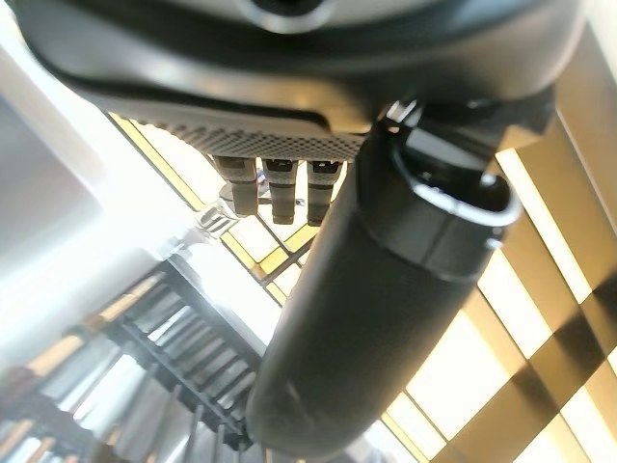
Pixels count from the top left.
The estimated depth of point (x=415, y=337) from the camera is 6.2 cm.
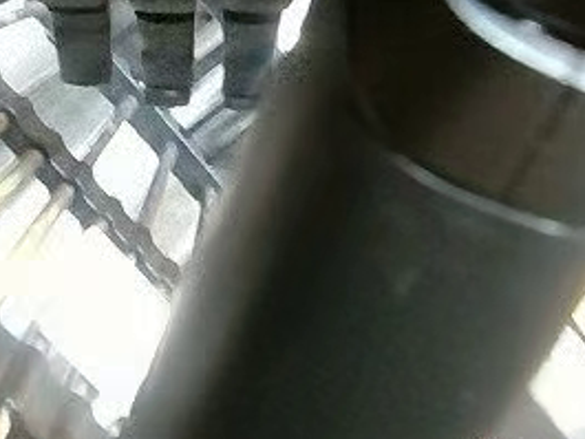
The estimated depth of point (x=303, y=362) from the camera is 6.7 cm.
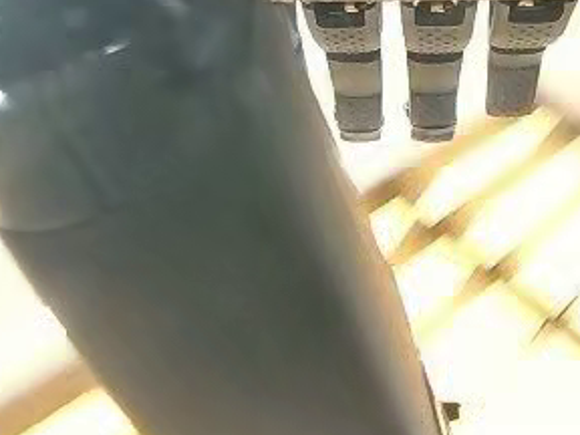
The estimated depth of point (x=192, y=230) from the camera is 5.5 cm.
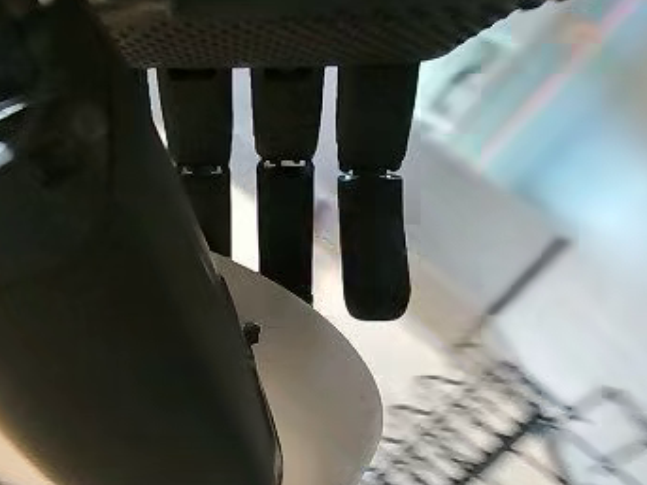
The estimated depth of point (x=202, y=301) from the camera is 6.2 cm.
